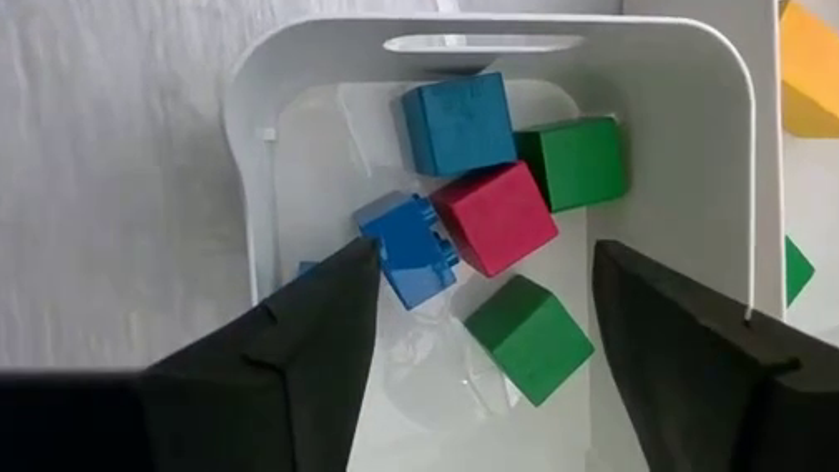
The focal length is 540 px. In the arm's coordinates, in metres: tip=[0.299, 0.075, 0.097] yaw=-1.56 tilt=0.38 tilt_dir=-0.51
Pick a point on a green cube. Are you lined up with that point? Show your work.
Green cube: pixel (574, 163)
Going straight down, the gripper lands at: (429, 223)
Offset right in the image ~ 0.052 m
Offset up in the image ~ 0.018 m
Image right, in the arm's axes = (cos(yaw), sin(yaw)) = (cos(-1.56), sin(-1.56)) = (0.011, -1.000)
Image up, in the arm's axes = (-sin(yaw), cos(yaw)) = (1.000, 0.011)
Move = offset right * image right + offset up * image up = 0.052 * (0.011, -1.000) + 0.018 * (1.000, 0.011) = (0.019, -0.052) m
Target = tip + move = (0.299, 0.075) + (0.019, -0.052) = (0.318, 0.023) m
Length of the move = sqrt(0.019**2 + (-0.052)**2) = 0.055 m
Lined up (within 0.02 m)? 0.055 >= 0.02, so no
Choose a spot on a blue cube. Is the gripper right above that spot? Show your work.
Blue cube: pixel (459, 123)
Going straight down, the gripper lands at: (429, 223)
Offset right in the image ~ 0.010 m
Offset up in the image ~ 0.032 m
Image right, in the arm's axes = (cos(yaw), sin(yaw)) = (cos(-1.56), sin(-1.56)) = (0.011, -1.000)
Image up, in the arm's axes = (-sin(yaw), cos(yaw)) = (1.000, 0.011)
Move = offset right * image right + offset up * image up = 0.010 * (0.011, -1.000) + 0.032 * (1.000, 0.011) = (0.032, -0.010) m
Target = tip + move = (0.299, 0.075) + (0.032, -0.010) = (0.331, 0.065) m
Length of the move = sqrt(0.032**2 + (-0.010)**2) = 0.034 m
Lined up (within 0.02 m)? 0.034 >= 0.02, so no
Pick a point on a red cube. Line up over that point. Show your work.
Red cube: pixel (492, 220)
Going straight down, the gripper lands at: (429, 223)
Offset right in the image ~ 0.021 m
Offset up in the image ~ 0.000 m
Image right, in the arm's axes = (cos(yaw), sin(yaw)) = (cos(-1.56), sin(-1.56)) = (0.011, -1.000)
Image up, in the arm's axes = (-sin(yaw), cos(yaw)) = (1.000, 0.011)
Move = offset right * image right + offset up * image up = 0.021 * (0.011, -1.000) + 0.000 * (1.000, 0.011) = (0.000, -0.021) m
Target = tip + move = (0.299, 0.075) + (0.000, -0.021) = (0.299, 0.054) m
Length of the move = sqrt(0.000**2 + (-0.021)**2) = 0.021 m
Lined up to begin with (within 0.02 m)? 0.021 >= 0.02, so no
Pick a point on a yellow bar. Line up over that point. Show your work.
Yellow bar: pixel (824, 70)
Going straight down, the gripper lands at: (429, 223)
Offset right in the image ~ 0.164 m
Offset up in the image ~ 0.056 m
Image right, in the arm's axes = (cos(yaw), sin(yaw)) = (cos(-1.56), sin(-1.56)) = (0.011, -1.000)
Image up, in the arm's axes = (-sin(yaw), cos(yaw)) = (1.000, 0.011)
Move = offset right * image right + offset up * image up = 0.164 * (0.011, -1.000) + 0.056 * (1.000, 0.011) = (0.058, -0.163) m
Target = tip + move = (0.299, 0.075) + (0.058, -0.163) = (0.357, -0.088) m
Length of the move = sqrt(0.058**2 + (-0.163)**2) = 0.173 m
Lined up to begin with (within 0.02 m)? 0.173 >= 0.02, so no
